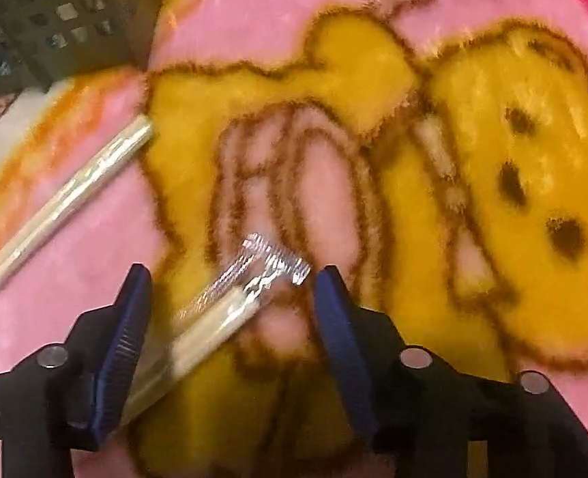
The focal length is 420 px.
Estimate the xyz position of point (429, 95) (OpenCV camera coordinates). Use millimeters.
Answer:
(53, -52, 146)

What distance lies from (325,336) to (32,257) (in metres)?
0.116

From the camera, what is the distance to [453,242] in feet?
0.412

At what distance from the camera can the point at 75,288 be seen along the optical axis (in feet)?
0.441

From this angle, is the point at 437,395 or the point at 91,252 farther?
the point at 91,252

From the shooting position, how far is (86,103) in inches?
6.57

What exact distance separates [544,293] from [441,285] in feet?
0.117

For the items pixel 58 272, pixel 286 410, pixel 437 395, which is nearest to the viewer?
pixel 437 395

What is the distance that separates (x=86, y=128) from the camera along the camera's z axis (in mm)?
161

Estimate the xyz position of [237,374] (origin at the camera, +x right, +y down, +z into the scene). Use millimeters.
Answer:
(-16, 40, 119)

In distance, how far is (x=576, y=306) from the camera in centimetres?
11.2

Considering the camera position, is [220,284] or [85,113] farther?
[85,113]

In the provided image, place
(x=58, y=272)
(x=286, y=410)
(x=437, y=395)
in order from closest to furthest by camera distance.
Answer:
(x=437, y=395) → (x=286, y=410) → (x=58, y=272)

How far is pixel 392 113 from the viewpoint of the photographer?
14.5 centimetres

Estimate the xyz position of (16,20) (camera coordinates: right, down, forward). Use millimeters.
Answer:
(-121, -94, 137)

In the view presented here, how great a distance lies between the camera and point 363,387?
0.082 m

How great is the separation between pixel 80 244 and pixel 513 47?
194 mm

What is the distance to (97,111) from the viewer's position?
164 millimetres

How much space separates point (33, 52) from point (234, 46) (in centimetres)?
9.9

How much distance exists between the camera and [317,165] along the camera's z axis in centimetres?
14.1

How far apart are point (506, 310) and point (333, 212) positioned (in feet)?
0.210

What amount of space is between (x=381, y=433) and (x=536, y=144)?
0.117m

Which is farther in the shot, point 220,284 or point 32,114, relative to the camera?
point 32,114
